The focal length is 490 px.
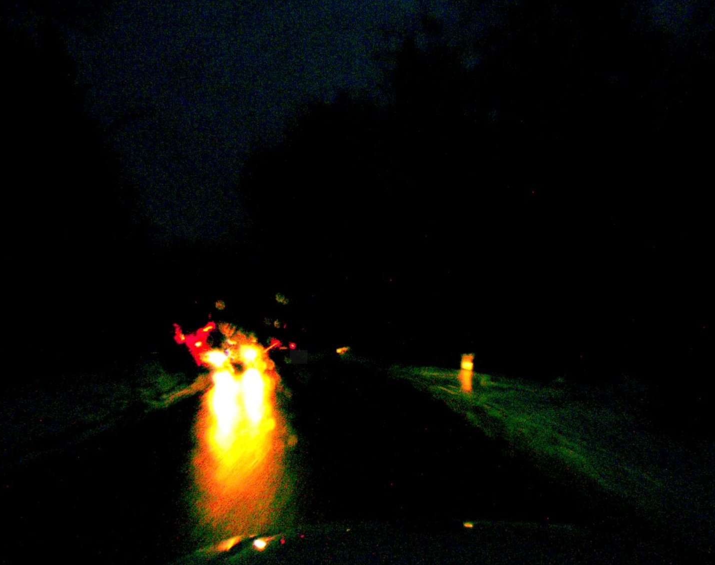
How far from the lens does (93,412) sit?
39.7 ft

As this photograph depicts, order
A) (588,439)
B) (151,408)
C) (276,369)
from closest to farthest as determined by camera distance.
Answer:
(588,439)
(151,408)
(276,369)

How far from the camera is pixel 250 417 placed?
33.4 feet

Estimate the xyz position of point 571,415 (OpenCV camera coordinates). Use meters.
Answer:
(4.58, 2.80, 9.76)

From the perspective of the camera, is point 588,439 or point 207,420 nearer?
point 588,439

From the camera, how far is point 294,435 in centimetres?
782

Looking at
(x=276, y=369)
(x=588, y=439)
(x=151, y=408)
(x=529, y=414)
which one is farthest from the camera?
(x=276, y=369)

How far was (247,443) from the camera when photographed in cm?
748

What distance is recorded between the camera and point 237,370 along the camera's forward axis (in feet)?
88.0

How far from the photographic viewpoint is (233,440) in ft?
25.8

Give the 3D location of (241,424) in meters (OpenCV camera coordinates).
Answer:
(-2.17, 2.64, 9.28)

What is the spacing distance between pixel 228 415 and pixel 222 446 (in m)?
3.30

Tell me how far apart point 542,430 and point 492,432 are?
134cm

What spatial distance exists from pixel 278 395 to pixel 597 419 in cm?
845

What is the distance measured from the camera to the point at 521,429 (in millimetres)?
7244

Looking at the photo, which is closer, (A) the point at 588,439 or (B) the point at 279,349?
(A) the point at 588,439

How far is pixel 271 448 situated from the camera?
7.14 m

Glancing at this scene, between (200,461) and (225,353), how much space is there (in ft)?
68.5

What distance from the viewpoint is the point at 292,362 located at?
2924 centimetres

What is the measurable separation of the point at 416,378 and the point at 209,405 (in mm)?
6491

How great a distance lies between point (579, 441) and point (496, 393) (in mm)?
5775

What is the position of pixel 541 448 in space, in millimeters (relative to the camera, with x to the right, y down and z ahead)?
(2409, 2154, 6001)

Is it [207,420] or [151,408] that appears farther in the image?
[151,408]
